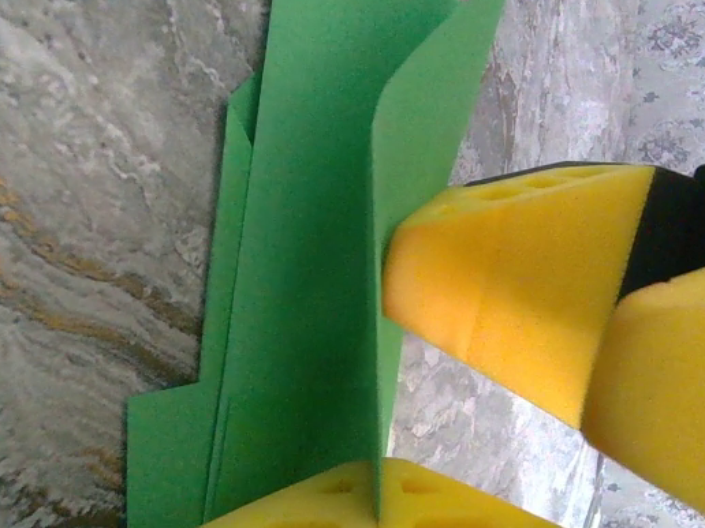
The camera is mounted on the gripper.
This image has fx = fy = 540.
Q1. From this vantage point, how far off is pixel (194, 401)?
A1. About 0.077 metres

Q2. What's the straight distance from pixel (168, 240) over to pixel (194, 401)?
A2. About 0.024 metres

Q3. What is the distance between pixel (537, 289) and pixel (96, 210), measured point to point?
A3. About 0.068 metres

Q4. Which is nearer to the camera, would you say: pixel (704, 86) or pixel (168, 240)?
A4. Pixel (168, 240)

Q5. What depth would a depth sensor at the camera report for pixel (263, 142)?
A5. About 0.085 metres

